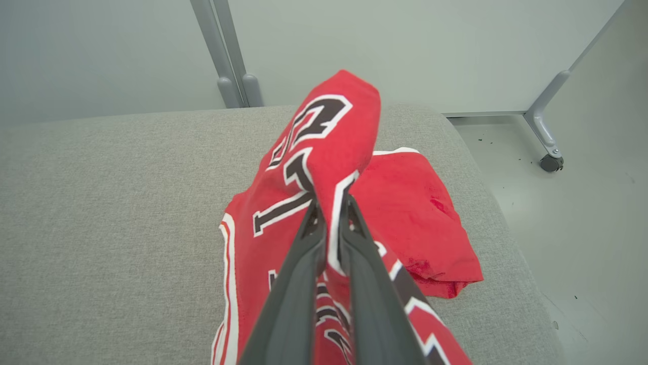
the spot at <443, 218> depth (from camera): 26.9 cm
est. distance the spot at <573, 290> to the spot at <446, 301>: 63.6 cm
spatial distance the spot at <443, 218> to the spot at <500, 105>: 72.9 cm
viewer distance to the spot at <210, 223>: 28.1 cm
